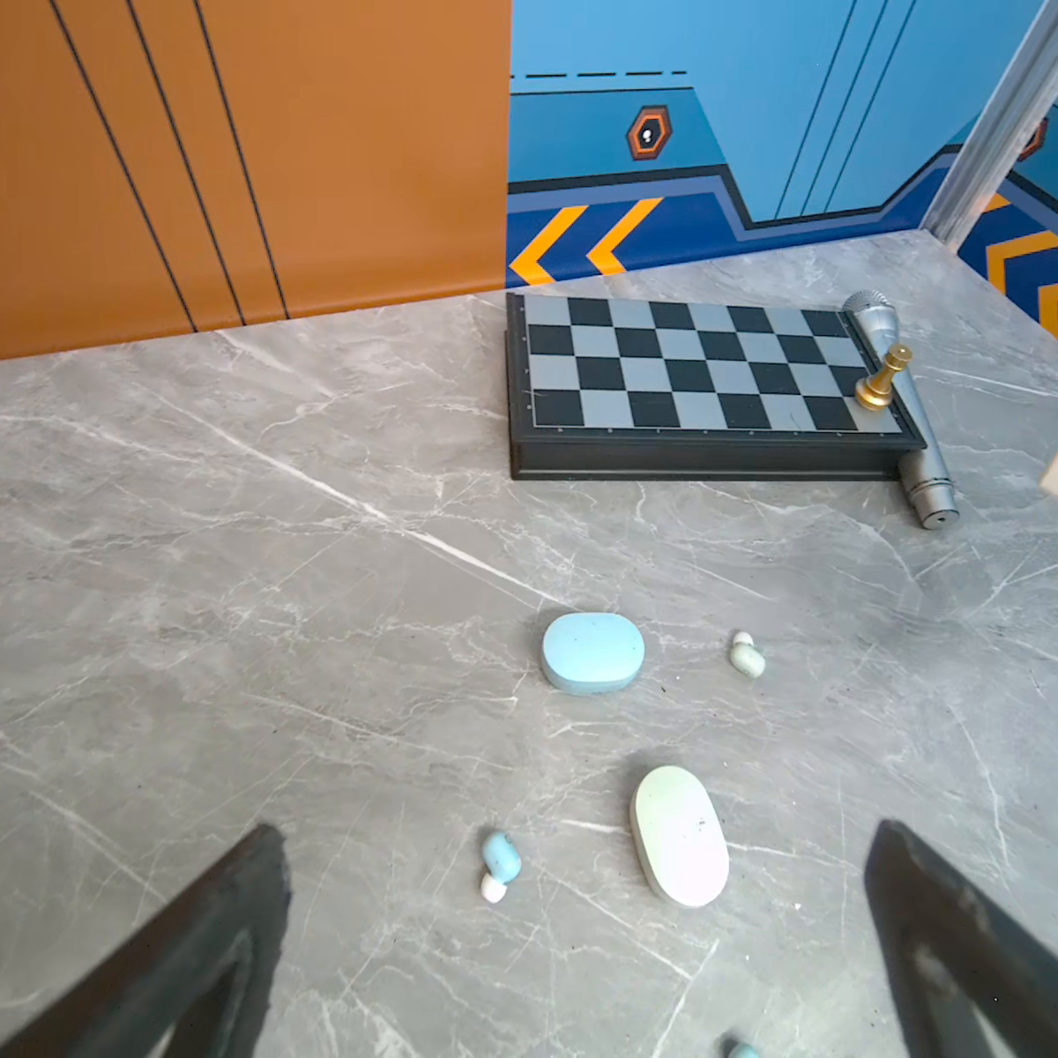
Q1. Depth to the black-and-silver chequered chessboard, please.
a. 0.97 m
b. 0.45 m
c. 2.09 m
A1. b.

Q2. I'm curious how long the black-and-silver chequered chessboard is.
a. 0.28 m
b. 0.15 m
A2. a.

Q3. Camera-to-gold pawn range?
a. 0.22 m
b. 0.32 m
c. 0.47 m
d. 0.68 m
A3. c.

